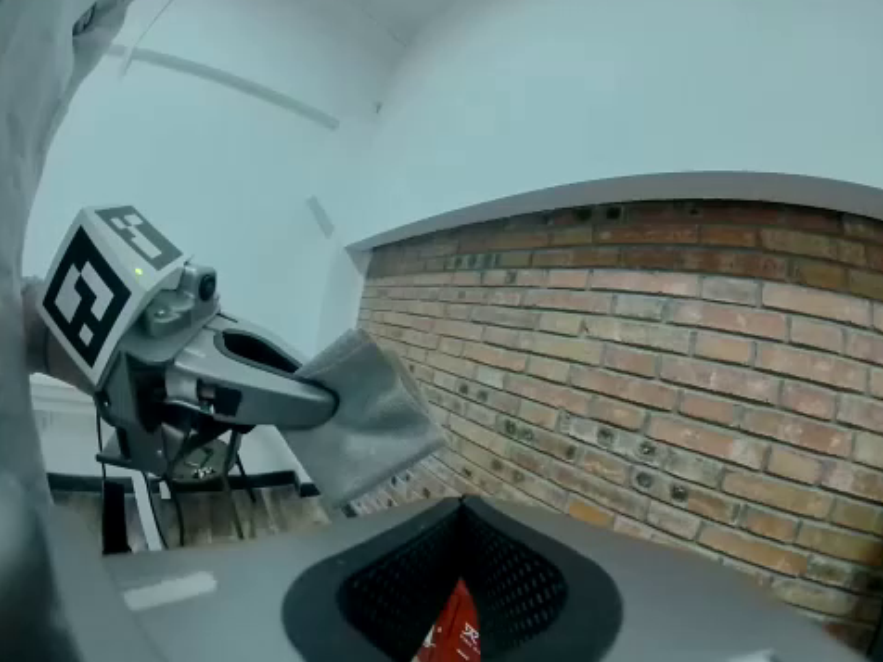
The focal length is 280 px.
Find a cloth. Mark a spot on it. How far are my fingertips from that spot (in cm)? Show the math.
Where the fingertips would meet: at (447, 496), depth: about 10.7 cm
Cloth: at (381, 431), depth: about 18.7 cm
Forward = object depth - fingertip depth = 18.7 - 10.7 = 8.0 cm
Right of the fingertips: about -5.1 cm
Down from the fingertips: about -0.7 cm
Straight-line distance = sqrt(forward^2 + right^2 + down^2) = sqrt(8.0^2 + (-5.1)^2 + (-0.7)^2) = 9.5 cm
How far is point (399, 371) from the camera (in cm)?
19.2
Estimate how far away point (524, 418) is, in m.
0.717
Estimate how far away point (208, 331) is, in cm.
14.1
